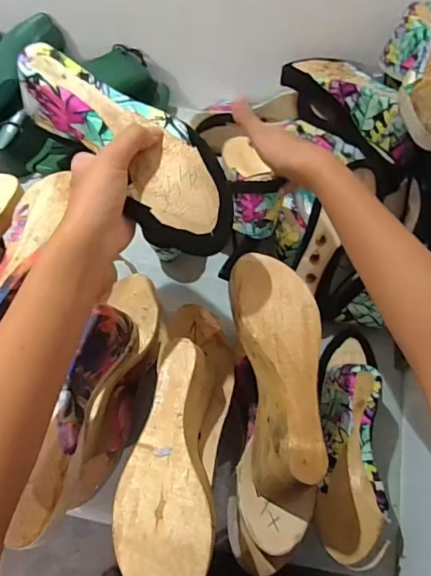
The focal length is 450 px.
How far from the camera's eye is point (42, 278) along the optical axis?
308 millimetres

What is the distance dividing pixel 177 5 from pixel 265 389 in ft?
2.234

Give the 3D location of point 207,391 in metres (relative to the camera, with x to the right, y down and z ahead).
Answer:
(-0.009, 0.108, 0.463)

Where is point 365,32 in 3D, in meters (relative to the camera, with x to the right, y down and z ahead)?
(0.233, -0.396, 0.693)

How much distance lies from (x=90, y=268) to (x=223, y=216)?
0.378 feet

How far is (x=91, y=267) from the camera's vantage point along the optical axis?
326 millimetres

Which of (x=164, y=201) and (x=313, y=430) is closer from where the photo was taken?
(x=164, y=201)

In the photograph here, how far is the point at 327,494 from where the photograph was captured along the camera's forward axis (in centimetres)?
47.5

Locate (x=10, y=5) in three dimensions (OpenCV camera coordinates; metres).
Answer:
(-0.347, -0.476, 0.754)

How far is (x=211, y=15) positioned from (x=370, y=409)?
68.3 centimetres

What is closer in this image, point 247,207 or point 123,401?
point 123,401

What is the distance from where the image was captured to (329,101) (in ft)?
2.118

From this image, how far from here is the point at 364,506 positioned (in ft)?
1.544

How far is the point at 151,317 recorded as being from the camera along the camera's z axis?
1.682ft

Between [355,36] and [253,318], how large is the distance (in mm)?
542

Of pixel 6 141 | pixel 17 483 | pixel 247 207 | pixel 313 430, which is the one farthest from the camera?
pixel 6 141

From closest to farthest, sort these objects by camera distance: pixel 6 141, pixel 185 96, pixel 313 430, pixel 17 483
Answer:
pixel 17 483, pixel 313 430, pixel 6 141, pixel 185 96

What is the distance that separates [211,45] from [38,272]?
25.52 inches

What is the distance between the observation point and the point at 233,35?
77.5 cm

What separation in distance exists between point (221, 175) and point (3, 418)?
23.8cm

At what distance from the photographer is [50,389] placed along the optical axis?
0.320 metres

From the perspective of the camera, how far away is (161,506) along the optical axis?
358 millimetres
